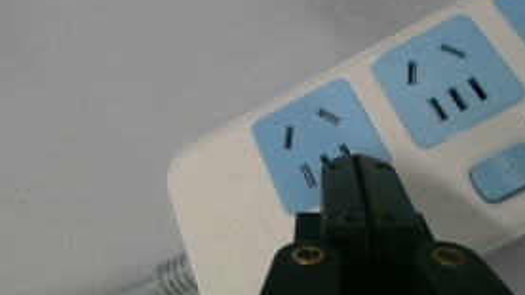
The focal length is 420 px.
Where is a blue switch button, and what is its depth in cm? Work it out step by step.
Pixel: (508, 172)
Edges: (498, 152), (518, 191)
Size in the image = sqrt((518 - 498)^2 + (191 - 152)^2) = 44 px
Actual size: about 1.1 cm
Depth = focal length * actual size / size in the image = 420 * 1.1 / 44 = 10.5 cm
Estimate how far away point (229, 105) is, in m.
0.171
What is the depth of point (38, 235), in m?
0.176
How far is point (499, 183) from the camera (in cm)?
10.8
